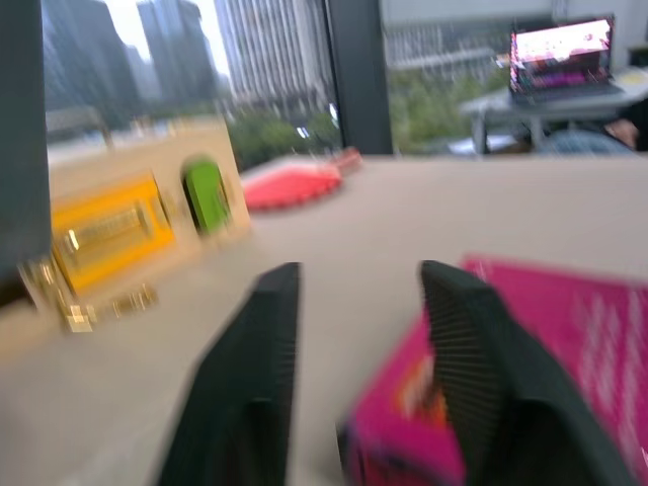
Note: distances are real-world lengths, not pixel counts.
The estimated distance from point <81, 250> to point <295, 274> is 23.8 centimetres.
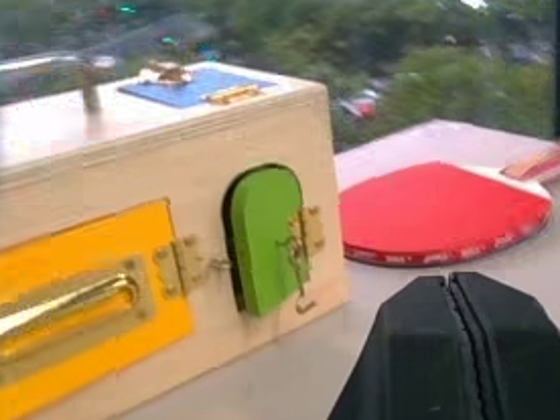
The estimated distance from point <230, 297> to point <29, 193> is 10.6 centimetres.
